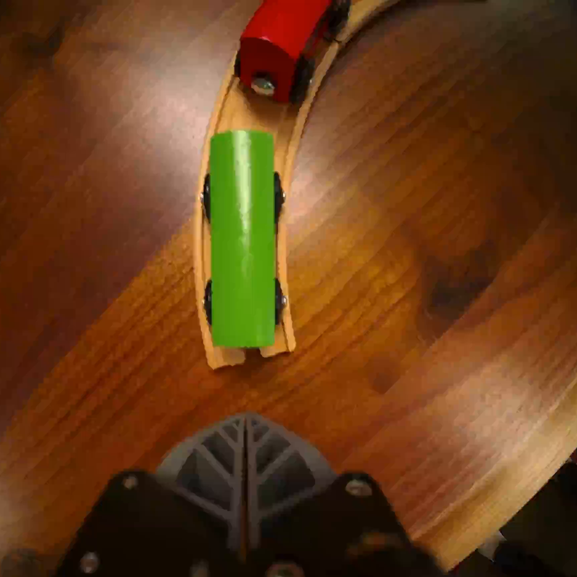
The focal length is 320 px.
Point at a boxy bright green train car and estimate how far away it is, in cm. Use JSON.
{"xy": [241, 196], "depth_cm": 10.2}
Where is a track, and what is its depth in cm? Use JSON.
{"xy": [238, 108], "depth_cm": 13.1}
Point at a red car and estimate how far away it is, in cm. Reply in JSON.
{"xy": [280, 40], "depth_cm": 9.6}
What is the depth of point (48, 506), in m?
0.17
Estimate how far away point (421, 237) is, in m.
0.15
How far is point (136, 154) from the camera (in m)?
0.14
